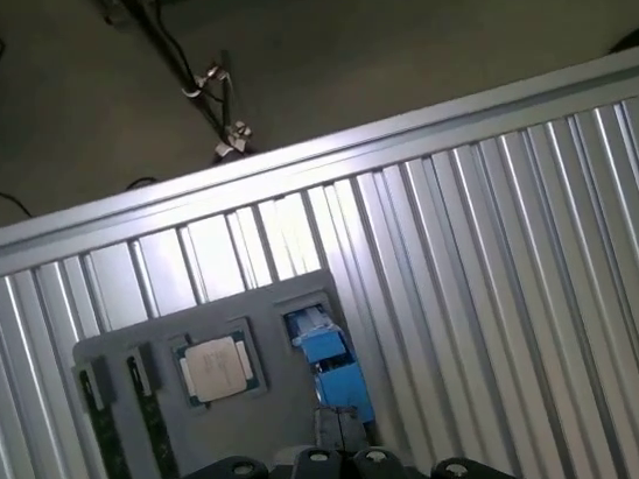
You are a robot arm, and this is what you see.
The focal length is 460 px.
[INFO] farther from lens, point x=227, y=1 or point x=205, y=307: point x=227, y=1
[INFO] depth to point x=1, y=16 (centimeters): 116.1
[INFO] range point x=353, y=266 to point x=227, y=1 (centimeters): 109.1
[INFO] closer one (point x=353, y=266, point x=387, y=67): point x=353, y=266
[INFO] range to point x=500, y=13 (centimeters): 124.2
